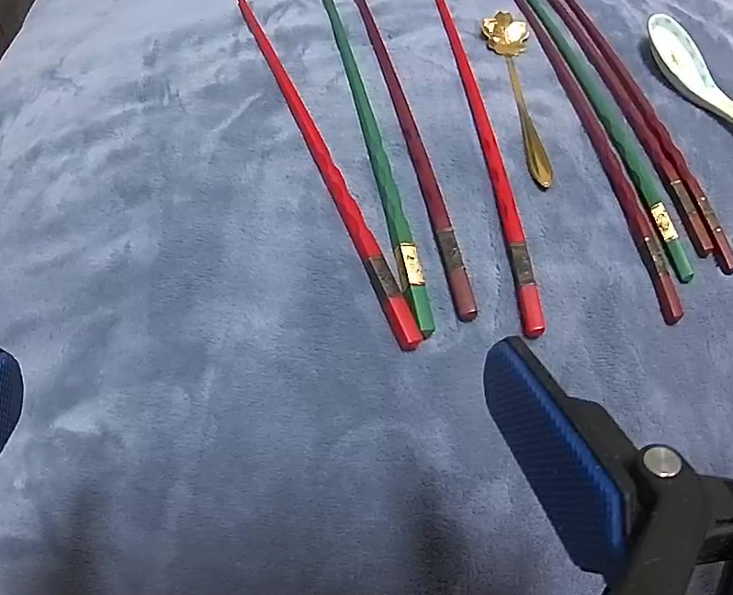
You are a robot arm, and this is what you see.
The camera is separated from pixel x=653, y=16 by 0.280m.
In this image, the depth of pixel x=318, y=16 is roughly 0.305m.
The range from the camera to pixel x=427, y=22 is 0.303m.
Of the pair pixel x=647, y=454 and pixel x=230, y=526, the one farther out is pixel x=230, y=526.
